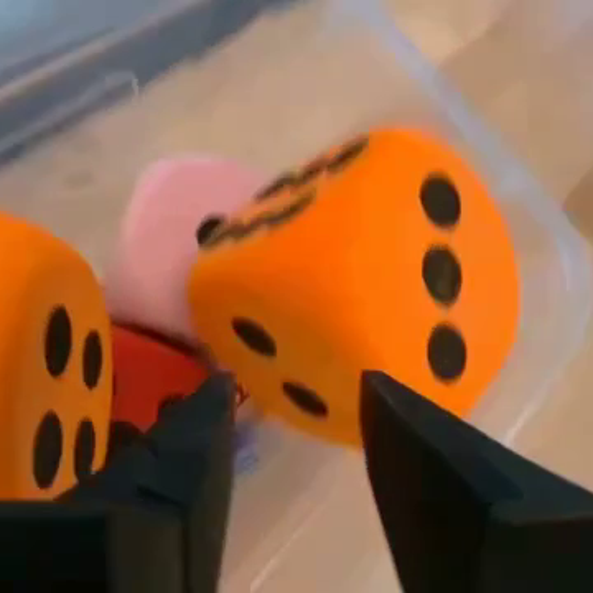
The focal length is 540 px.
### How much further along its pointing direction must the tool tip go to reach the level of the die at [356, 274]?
About 3.4 centimeters, forward only.

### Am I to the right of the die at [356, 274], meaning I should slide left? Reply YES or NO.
NO

